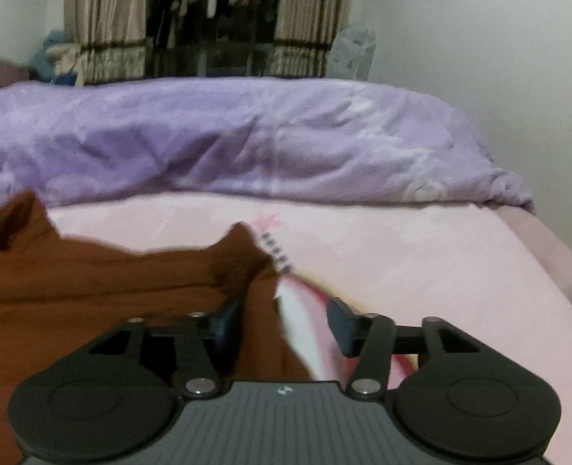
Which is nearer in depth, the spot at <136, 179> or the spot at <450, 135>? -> spot at <136, 179>
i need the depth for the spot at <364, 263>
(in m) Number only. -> 0.242
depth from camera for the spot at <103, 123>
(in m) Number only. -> 0.322
